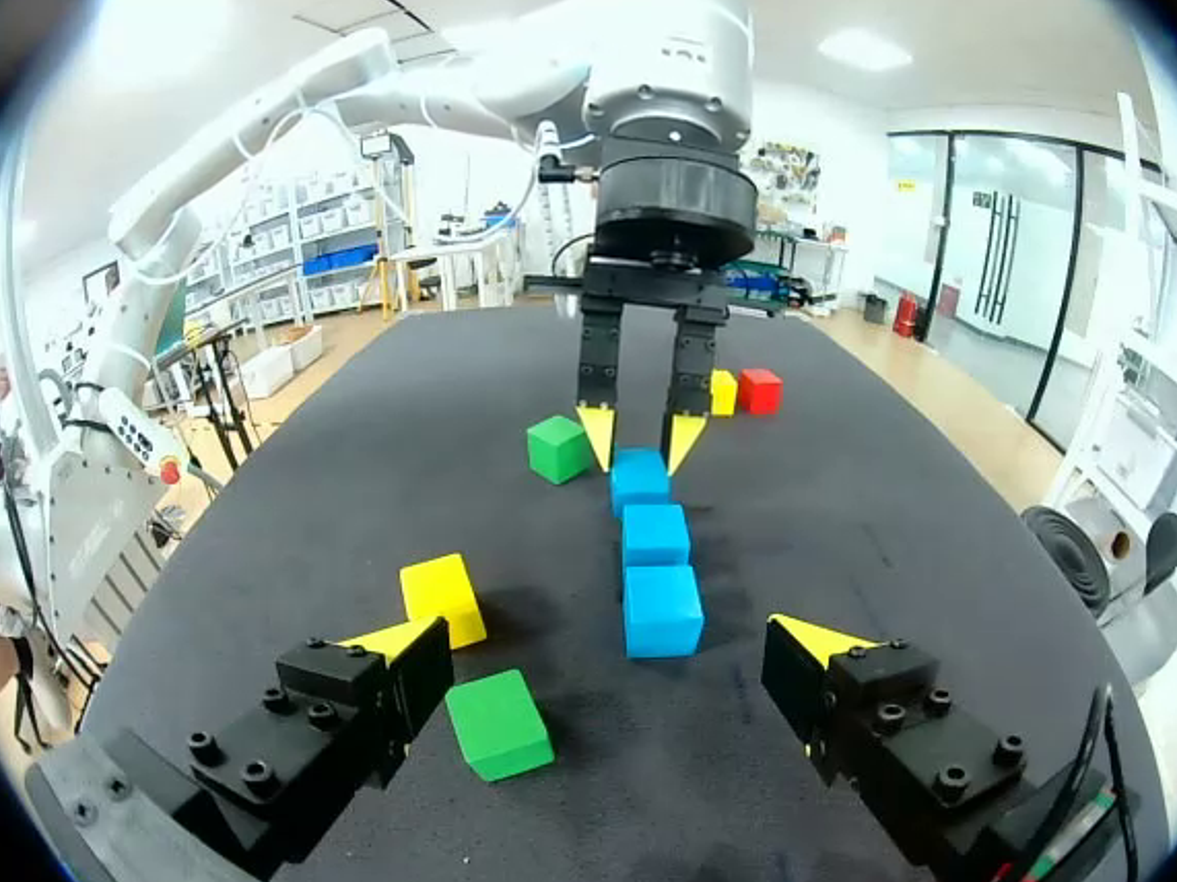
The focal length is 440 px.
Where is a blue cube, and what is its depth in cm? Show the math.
Location: (662, 606)
Edges: (625, 611), (701, 611)
Span in the image = 701 - 625 = 76 px
Physical span ≈ 3.1 cm
Distance = focal length · physical span / span in the image = 440 · 3.1 / 76 = 17.9 cm
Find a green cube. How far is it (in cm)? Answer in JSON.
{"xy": [501, 736], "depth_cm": 11.9}
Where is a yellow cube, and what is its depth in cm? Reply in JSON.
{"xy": [433, 586], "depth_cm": 16.8}
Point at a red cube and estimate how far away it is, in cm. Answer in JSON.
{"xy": [759, 386], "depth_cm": 36.0}
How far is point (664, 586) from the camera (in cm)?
17.7
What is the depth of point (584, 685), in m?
0.168
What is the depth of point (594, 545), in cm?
23.8
